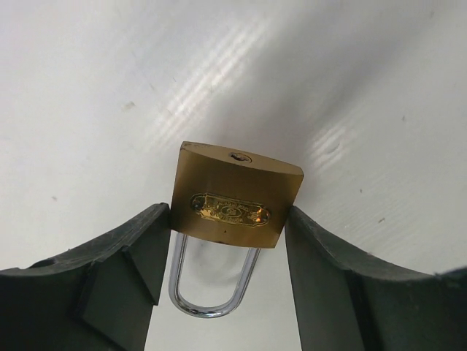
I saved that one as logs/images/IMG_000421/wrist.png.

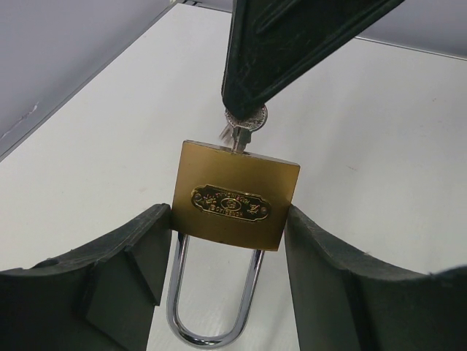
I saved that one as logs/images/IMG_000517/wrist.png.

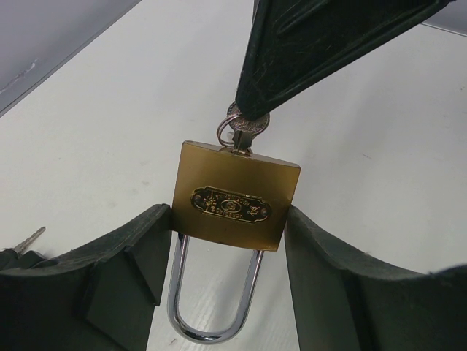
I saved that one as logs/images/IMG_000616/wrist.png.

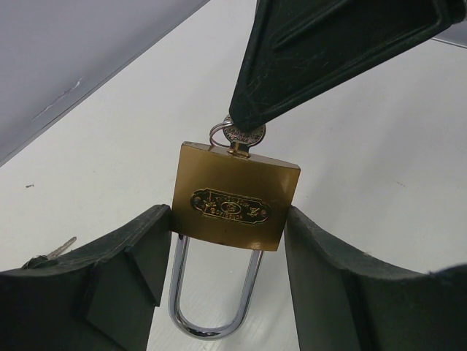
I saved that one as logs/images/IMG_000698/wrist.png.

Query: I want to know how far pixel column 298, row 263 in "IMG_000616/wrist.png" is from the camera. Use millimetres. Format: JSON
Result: {"result_mm": 115}
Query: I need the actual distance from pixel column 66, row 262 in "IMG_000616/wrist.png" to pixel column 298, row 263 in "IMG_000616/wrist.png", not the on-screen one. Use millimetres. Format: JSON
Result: {"result_mm": 82}
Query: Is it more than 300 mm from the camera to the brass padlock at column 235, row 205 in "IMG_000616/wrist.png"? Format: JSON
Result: {"result": false}
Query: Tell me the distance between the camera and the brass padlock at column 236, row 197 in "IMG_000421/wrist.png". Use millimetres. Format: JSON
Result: {"result_mm": 129}
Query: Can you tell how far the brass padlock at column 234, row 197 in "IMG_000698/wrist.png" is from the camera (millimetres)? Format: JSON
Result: {"result_mm": 131}
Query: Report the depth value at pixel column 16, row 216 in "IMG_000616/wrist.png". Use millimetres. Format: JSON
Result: {"result_mm": 344}
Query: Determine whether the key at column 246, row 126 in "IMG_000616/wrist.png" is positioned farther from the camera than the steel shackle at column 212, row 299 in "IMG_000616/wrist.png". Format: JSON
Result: {"result": false}
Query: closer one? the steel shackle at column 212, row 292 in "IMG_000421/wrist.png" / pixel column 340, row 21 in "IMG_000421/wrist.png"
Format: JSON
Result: {"result": "pixel column 340, row 21 in \"IMG_000421/wrist.png\""}
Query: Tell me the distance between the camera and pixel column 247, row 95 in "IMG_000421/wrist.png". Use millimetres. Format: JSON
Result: {"result_mm": 159}
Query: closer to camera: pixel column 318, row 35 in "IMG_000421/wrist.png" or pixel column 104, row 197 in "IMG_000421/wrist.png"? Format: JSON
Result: {"result": "pixel column 318, row 35 in \"IMG_000421/wrist.png\""}
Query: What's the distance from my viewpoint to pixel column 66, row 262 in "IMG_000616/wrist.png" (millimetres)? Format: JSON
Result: {"result_mm": 73}
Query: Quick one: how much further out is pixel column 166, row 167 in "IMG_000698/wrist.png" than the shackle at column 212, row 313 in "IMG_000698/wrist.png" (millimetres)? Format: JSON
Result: {"result_mm": 101}
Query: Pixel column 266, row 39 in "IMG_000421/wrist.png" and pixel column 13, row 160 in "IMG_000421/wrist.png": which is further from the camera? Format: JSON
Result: {"result": "pixel column 13, row 160 in \"IMG_000421/wrist.png\""}
